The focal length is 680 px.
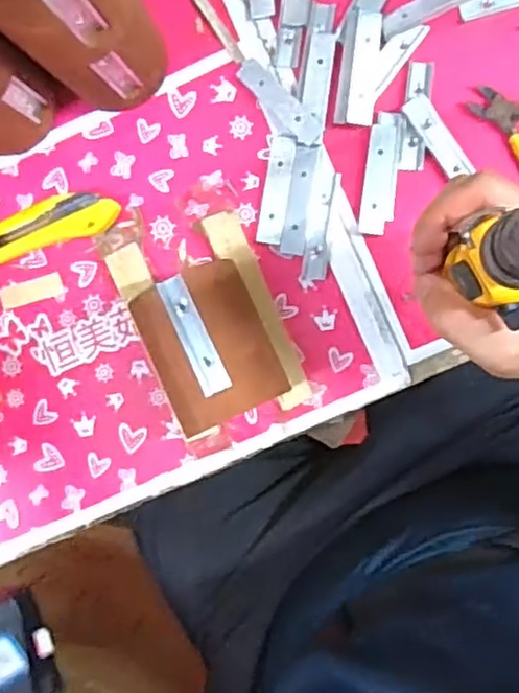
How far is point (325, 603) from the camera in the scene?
1.482 ft

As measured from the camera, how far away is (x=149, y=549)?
1.849 ft

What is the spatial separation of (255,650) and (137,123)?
40.7 centimetres

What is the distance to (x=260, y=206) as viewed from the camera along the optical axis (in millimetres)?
501

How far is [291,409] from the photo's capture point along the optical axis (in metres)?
0.50

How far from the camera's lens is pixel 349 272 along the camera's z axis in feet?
1.63

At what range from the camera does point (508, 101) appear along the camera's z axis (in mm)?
476

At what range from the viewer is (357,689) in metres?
0.35

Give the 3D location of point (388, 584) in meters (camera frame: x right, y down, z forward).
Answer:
(0.081, 0.147, 0.418)

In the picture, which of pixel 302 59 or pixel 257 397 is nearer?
pixel 257 397

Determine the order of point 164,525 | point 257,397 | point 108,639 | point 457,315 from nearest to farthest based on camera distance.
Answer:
point 457,315, point 257,397, point 164,525, point 108,639

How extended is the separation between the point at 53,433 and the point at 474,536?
0.31m

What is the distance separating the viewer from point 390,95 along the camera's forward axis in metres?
0.48

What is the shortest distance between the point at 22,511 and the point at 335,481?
0.793 ft

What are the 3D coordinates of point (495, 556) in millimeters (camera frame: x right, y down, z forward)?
(147, 130, 415)

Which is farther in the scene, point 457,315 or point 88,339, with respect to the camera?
point 88,339

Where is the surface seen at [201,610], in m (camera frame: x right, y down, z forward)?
(-0.045, 0.207, 0.537)

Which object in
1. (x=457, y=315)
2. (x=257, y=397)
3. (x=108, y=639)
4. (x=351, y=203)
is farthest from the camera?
(x=108, y=639)

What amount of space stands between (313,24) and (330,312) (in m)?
0.21

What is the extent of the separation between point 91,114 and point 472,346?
34.9 centimetres

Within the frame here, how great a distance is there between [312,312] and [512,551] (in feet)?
0.69

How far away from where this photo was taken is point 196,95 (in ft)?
1.67

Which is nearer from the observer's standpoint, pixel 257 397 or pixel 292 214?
pixel 257 397
